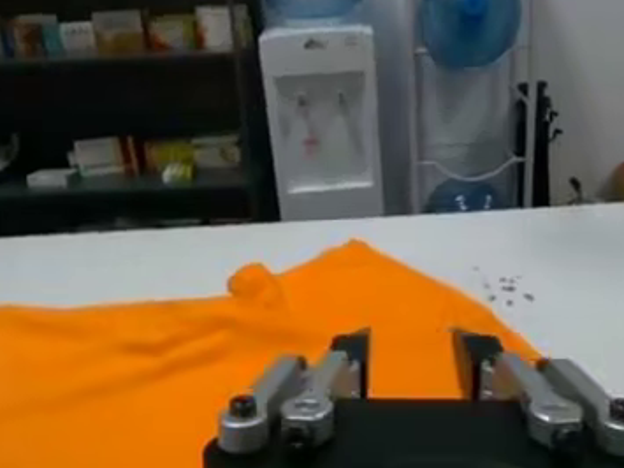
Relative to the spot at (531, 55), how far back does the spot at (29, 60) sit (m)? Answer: 0.28
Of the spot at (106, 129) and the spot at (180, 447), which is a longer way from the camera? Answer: spot at (106, 129)
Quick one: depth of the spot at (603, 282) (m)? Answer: 0.43
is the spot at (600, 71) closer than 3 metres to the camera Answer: yep
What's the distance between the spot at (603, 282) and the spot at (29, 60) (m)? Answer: 1.74
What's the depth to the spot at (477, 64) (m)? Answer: 1.44
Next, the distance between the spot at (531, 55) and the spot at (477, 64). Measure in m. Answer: 0.16
